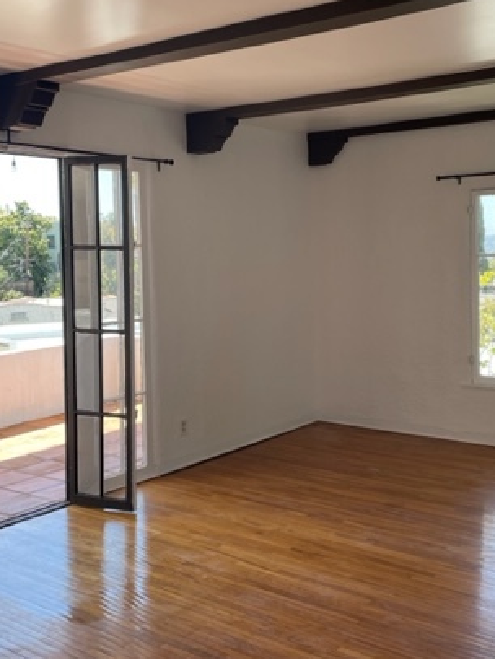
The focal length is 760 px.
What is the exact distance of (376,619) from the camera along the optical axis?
335cm

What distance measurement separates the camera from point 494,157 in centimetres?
588

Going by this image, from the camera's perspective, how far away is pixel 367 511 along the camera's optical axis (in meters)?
4.69

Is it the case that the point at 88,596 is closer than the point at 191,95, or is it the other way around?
the point at 88,596

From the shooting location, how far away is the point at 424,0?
2.81 meters

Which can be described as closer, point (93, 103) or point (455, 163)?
point (93, 103)

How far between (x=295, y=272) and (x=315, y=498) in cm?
240

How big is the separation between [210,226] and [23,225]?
3.32 m

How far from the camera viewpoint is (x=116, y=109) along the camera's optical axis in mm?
5063

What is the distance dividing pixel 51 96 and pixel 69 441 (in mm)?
2168

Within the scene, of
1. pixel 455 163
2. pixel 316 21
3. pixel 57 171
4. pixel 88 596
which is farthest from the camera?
pixel 455 163

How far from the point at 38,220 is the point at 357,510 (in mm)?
5329

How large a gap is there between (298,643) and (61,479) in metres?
2.96

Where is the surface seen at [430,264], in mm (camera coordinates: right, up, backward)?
(1525, 543, -6288)

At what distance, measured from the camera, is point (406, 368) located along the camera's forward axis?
6.52 metres

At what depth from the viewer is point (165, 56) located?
365 cm

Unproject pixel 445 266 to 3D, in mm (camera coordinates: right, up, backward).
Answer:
(1629, 524, -6216)

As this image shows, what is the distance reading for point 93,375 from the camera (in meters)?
4.96

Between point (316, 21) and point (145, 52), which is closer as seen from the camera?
point (316, 21)

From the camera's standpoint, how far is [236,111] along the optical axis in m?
5.37

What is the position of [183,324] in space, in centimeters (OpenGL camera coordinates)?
(-48, 4, -568)

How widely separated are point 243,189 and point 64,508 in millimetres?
2802

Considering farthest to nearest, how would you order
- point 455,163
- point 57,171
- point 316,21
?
point 455,163
point 57,171
point 316,21
